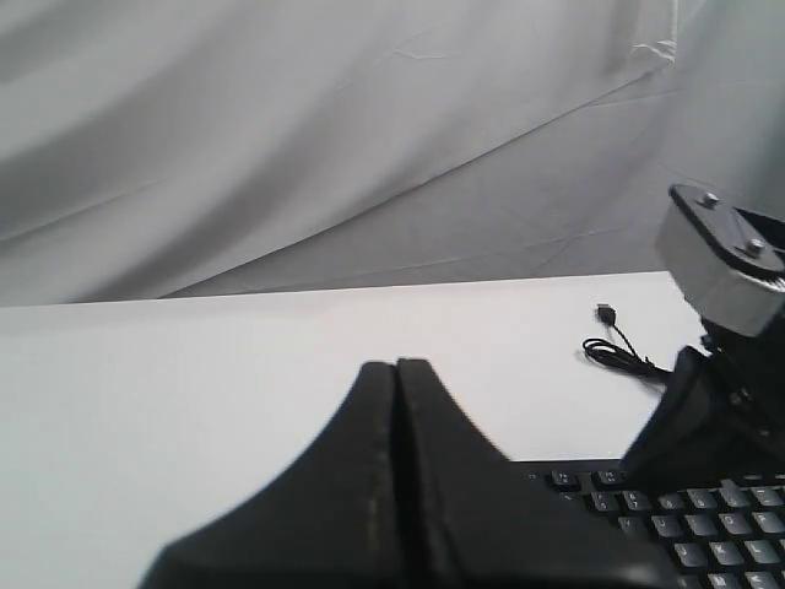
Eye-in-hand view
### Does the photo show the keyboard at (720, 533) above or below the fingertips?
Below.

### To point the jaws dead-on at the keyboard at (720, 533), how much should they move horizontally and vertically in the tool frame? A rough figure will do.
Right 0.13 m and down 0.11 m.

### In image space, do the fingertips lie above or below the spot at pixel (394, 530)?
Above.

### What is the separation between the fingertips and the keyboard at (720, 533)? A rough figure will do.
Roughly 0.20 m.

